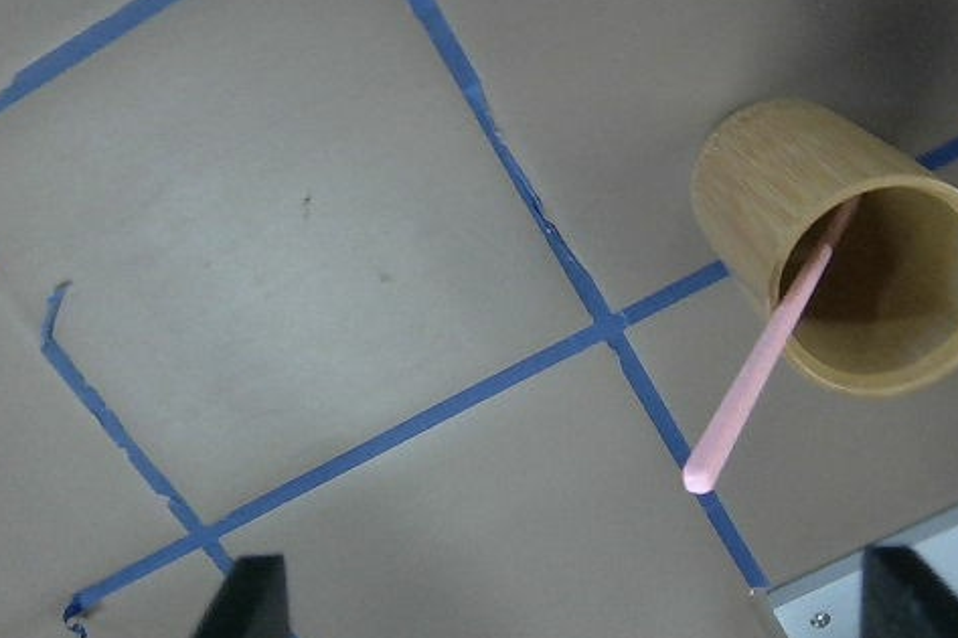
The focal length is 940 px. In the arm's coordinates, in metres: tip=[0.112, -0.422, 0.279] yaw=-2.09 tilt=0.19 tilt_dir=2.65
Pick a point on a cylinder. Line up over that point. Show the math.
Cylinder: at (906, 302)
Where the gripper would land: (520, 172)
Error right in the image ≈ 0.147 m
Error up in the image ≈ -0.033 m
Image right, in the arm's axes = (cos(yaw), sin(yaw)) = (cos(-2.09), sin(-2.09)) = (-0.496, -0.868)
Image up, in the arm's axes = (-sin(yaw), cos(yaw)) = (0.868, -0.496)
Move = error right · image right + error up · image up = 0.147 · (-0.496, -0.868) + (-0.033) · (0.868, -0.496) = (-0.102, -0.111) m
Target = tip + move = (0.112, -0.422) + (-0.102, -0.111) = (0.010, -0.533) m
Length of the move = √((-0.102)² + (-0.111)²) = 0.151 m
Lined up already (within 0.02 m)? 0.151 ≥ 0.02, so no
